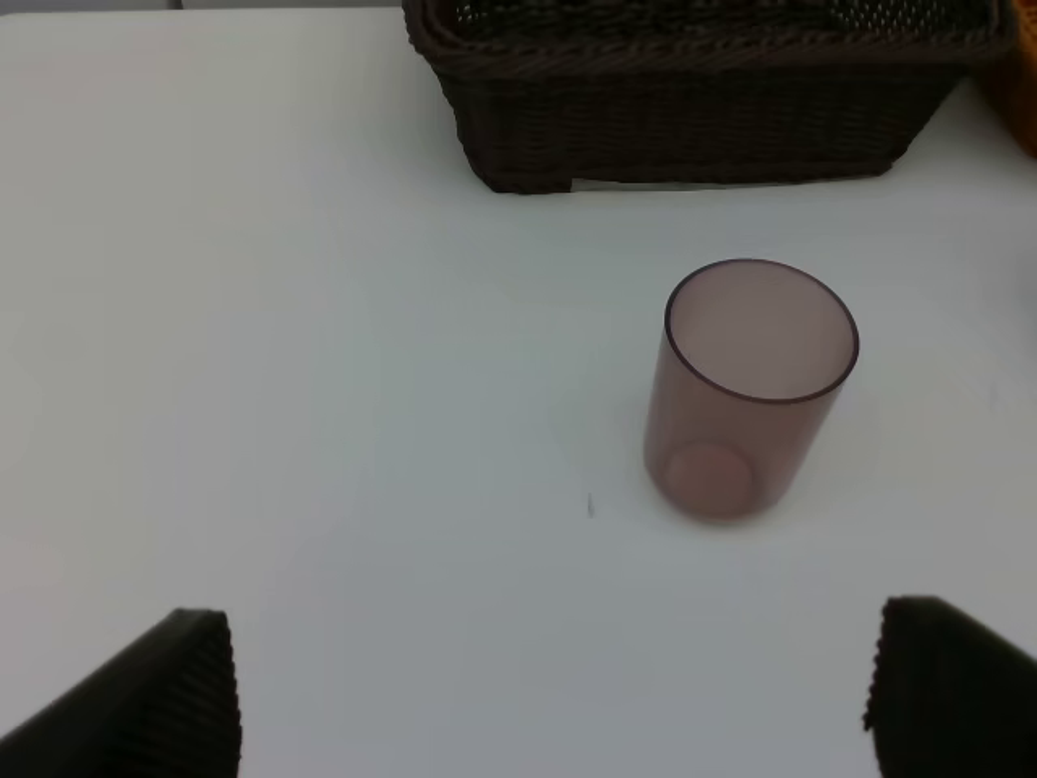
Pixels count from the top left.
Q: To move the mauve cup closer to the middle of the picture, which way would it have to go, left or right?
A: Left.
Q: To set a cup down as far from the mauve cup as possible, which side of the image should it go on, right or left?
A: Left.
